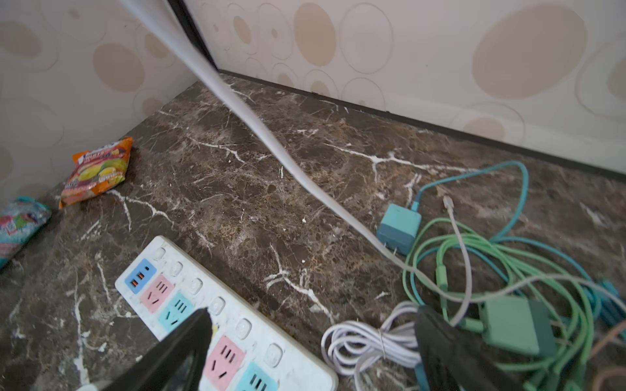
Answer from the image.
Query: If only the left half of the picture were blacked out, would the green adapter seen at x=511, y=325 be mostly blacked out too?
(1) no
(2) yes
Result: (1)
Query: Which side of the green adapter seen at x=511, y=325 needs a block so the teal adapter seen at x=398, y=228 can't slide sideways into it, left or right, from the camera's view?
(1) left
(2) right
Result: (1)
